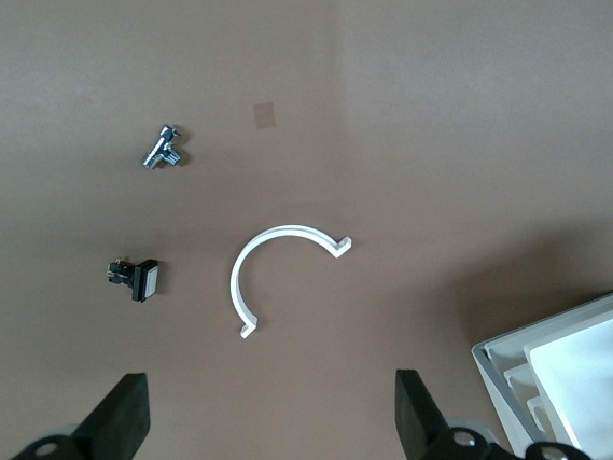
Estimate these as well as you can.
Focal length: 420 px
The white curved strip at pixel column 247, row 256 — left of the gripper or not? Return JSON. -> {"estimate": true}
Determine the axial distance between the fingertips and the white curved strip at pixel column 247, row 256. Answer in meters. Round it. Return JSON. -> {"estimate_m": 0.40}
